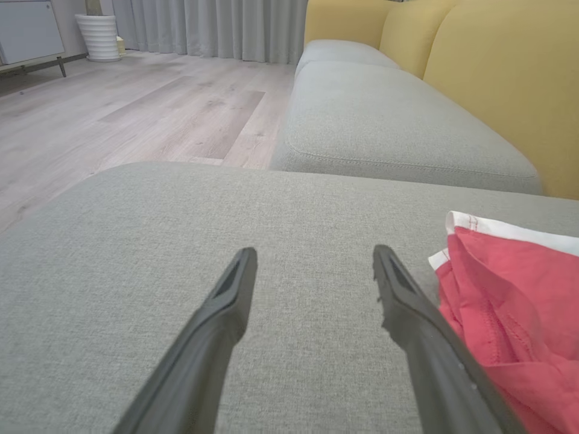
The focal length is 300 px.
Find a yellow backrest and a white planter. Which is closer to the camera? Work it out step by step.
Yellow backrest: pixel (571, 71), depth ~ 59.0 cm
White planter: pixel (97, 26), depth ~ 248.7 cm
Depths: 59.0 < 248.7
Closer: yellow backrest
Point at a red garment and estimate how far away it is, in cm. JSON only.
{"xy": [544, 299], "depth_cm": 16.9}
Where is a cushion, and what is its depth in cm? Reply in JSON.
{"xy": [373, 127], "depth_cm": 61.7}
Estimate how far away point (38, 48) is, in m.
1.82
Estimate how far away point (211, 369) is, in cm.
6.8
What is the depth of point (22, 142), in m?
1.20
